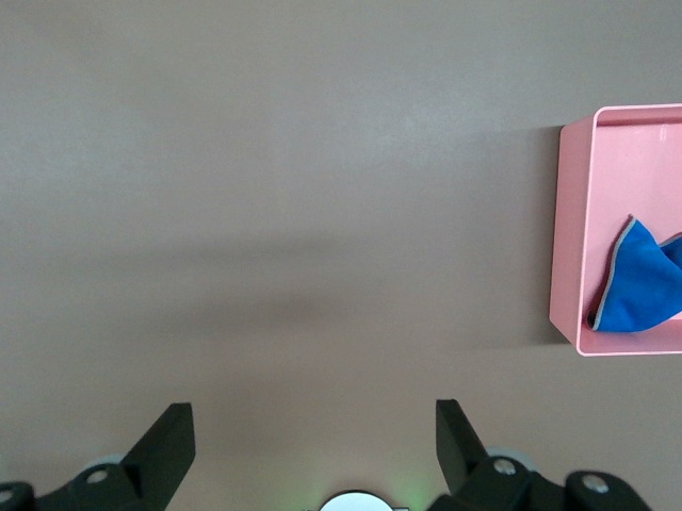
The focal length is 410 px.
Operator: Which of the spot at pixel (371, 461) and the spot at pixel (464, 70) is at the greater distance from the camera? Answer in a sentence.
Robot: Measured from the camera, the farther of the spot at pixel (371, 461) and the spot at pixel (464, 70) is the spot at pixel (371, 461).
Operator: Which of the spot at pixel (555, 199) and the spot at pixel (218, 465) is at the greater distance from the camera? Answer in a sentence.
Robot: Measured from the camera, the farther of the spot at pixel (555, 199) and the spot at pixel (218, 465) is the spot at pixel (218, 465).
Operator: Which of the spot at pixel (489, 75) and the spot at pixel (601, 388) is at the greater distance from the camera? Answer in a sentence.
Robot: Measured from the camera, the farther of the spot at pixel (489, 75) and the spot at pixel (601, 388) is the spot at pixel (601, 388).
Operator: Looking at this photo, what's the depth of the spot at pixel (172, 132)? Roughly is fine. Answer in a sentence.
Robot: The depth of the spot at pixel (172, 132) is 609 mm.
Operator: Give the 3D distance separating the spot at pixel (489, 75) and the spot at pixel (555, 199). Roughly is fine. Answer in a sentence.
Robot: The distance of the spot at pixel (489, 75) from the spot at pixel (555, 199) is about 207 mm.
